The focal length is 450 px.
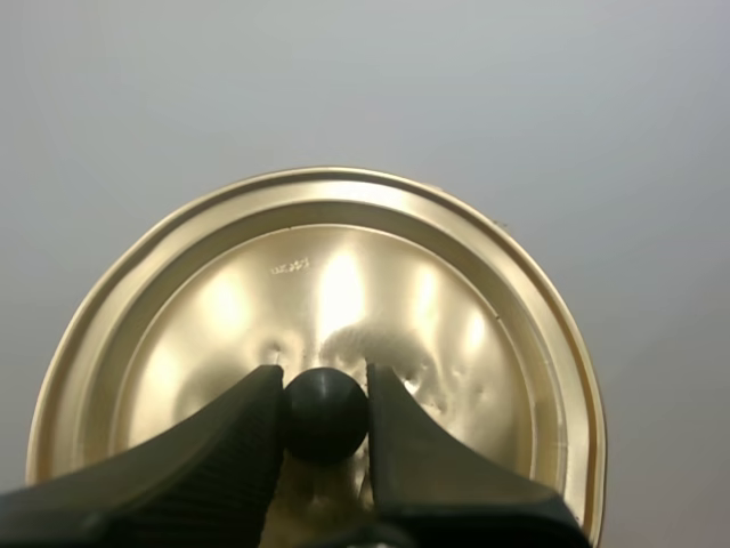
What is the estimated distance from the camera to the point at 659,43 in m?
0.372

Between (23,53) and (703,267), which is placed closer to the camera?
(23,53)

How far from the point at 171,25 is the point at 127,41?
0.035 metres

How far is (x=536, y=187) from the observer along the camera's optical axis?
377mm

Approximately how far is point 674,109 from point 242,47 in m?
0.368

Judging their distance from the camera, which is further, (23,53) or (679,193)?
(679,193)

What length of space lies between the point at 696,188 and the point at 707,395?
218 mm

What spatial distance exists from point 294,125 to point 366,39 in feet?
0.288

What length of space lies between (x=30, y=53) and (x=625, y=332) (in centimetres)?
54.4

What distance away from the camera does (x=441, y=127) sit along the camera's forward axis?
361mm

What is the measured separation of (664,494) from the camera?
1.561ft

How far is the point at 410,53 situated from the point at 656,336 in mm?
351

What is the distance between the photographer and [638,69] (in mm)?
373

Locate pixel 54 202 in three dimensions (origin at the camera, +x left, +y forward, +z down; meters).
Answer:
(0.242, 0.333, -0.053)

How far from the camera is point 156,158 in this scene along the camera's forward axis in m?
0.339

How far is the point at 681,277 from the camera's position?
0.419m

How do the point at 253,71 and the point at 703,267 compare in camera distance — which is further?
the point at 703,267

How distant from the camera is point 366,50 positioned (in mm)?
347

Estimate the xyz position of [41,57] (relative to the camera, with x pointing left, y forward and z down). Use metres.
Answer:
(0.240, 0.318, -0.156)

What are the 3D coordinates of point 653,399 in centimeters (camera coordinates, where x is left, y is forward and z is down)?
(-28.3, 44.5, 12.8)

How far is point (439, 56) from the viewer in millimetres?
353
